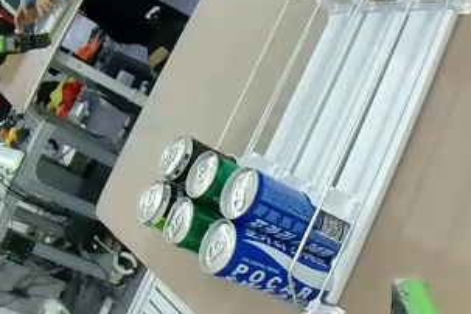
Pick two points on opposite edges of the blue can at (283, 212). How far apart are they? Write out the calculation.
Actual size ≈ 5.0 cm
Edge pixels: (272, 236), (295, 189)
Size in pixels = sqrt((295 - 272)^2 + (236 - 189)^2) = 52 px
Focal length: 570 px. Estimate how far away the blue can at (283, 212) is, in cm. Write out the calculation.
Distance from the camera = focal length * actual size / size in pixels = 570 * 5.0 / 52 = 54.8 cm
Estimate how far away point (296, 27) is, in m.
0.843
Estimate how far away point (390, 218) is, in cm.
55.9
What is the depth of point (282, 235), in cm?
53.0
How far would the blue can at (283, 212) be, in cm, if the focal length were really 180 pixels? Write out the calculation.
Distance from the camera = focal length * actual size / size in pixels = 180 * 5.0 / 52 = 17.3 cm
